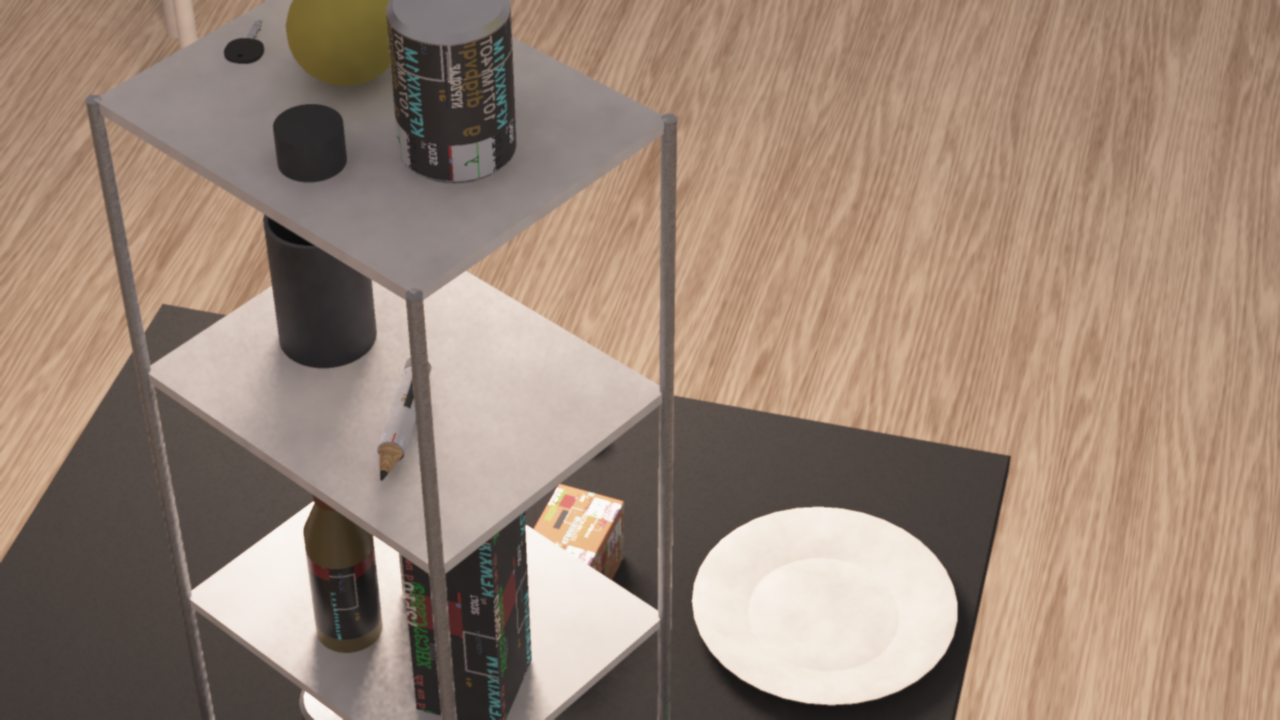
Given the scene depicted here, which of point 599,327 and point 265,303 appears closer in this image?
point 265,303

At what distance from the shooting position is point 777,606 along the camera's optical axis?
2.196 m

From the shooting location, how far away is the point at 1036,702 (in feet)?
10.049

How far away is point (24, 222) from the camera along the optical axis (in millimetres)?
3772

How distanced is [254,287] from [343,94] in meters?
2.123

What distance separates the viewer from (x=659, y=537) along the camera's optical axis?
1805 mm

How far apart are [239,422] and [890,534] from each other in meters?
0.763

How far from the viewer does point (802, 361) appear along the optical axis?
3.535 metres

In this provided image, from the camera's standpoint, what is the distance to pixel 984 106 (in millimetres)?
3994

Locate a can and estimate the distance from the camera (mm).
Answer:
[453, 86], 1448 mm

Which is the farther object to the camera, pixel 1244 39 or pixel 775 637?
pixel 1244 39

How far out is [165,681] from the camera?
213.6 centimetres

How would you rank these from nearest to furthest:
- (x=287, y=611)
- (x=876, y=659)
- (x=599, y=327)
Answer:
(x=287, y=611) < (x=876, y=659) < (x=599, y=327)

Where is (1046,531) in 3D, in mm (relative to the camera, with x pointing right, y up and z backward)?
(546, -230, -3282)

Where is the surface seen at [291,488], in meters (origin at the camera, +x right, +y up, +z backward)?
(-0.330, -0.122, -2.312)

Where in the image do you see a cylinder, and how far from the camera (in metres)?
(310, 143), 1.486 metres

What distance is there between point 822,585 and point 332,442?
67.7 cm

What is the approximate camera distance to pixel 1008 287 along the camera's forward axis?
11.996 feet

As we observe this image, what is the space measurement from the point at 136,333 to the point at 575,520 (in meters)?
0.589
